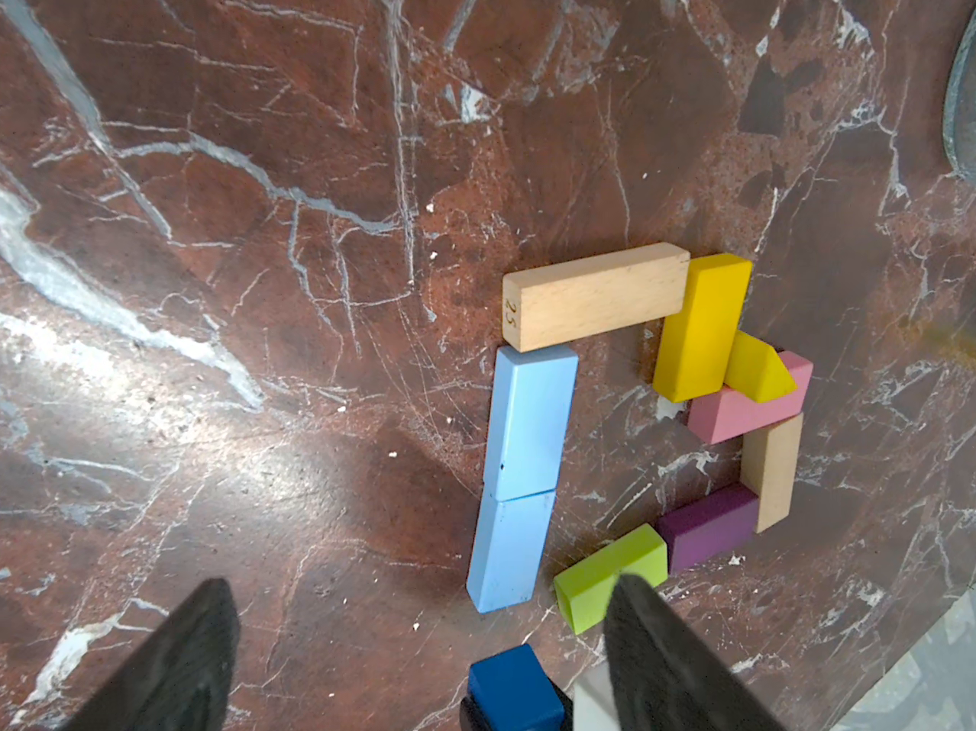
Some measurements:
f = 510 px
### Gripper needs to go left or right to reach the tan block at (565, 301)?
right

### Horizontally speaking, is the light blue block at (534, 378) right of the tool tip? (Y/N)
Y

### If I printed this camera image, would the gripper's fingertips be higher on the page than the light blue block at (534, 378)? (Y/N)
N

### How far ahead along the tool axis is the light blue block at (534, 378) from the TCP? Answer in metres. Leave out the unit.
0.103

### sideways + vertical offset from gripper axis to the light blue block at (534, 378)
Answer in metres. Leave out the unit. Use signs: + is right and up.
[0.043, -0.022]

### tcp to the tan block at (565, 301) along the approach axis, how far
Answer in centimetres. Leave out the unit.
10.9

